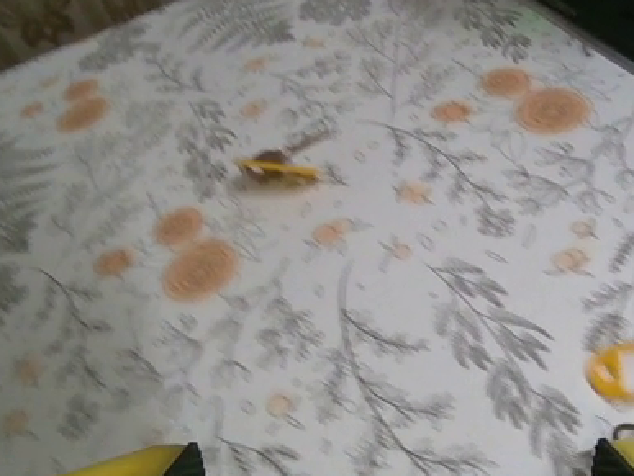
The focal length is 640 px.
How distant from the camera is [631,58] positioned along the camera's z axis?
34.4cm

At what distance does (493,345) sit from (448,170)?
0.11 meters

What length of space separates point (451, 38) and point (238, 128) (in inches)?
5.93

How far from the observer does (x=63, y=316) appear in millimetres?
335

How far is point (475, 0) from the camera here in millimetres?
438

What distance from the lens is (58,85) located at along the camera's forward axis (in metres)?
0.53

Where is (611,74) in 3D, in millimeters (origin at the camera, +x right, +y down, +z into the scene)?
(165, -92, 340)

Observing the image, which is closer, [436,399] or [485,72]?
[436,399]

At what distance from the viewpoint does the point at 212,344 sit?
29.2 centimetres

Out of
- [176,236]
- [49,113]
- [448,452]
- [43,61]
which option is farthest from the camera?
[43,61]

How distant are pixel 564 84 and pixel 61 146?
334 mm

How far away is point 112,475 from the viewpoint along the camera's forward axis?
8.4cm

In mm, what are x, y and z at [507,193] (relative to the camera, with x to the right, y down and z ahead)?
(92, -21, 301)

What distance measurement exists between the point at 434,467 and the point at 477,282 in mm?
84

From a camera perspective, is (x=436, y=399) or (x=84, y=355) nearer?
(x=436, y=399)

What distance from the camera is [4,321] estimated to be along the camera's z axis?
346 millimetres

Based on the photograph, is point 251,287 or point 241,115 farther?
point 241,115

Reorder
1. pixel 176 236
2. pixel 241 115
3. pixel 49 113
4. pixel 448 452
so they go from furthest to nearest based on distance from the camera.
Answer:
1. pixel 49 113
2. pixel 241 115
3. pixel 176 236
4. pixel 448 452

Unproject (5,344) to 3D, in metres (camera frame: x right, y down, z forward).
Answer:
(-0.153, 0.053, 0.333)

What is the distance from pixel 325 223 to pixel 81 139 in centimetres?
22.1

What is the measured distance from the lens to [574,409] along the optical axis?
21.7 cm

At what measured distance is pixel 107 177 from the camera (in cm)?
41.4

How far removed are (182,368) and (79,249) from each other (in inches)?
4.77
